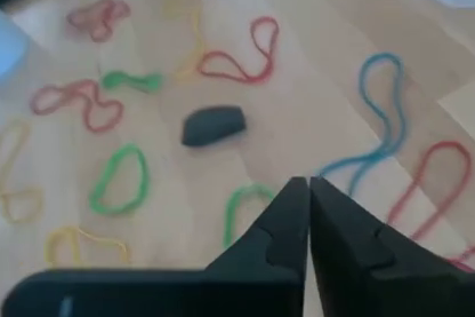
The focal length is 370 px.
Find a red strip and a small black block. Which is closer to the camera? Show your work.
Red strip: at (247, 79), depth: about 32.8 cm
Small black block: at (214, 123), depth: about 29.1 cm
Depths: 29.1 < 32.8
Closer to the camera: small black block
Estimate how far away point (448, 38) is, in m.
0.29
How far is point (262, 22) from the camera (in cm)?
36.4
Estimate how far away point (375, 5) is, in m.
0.33
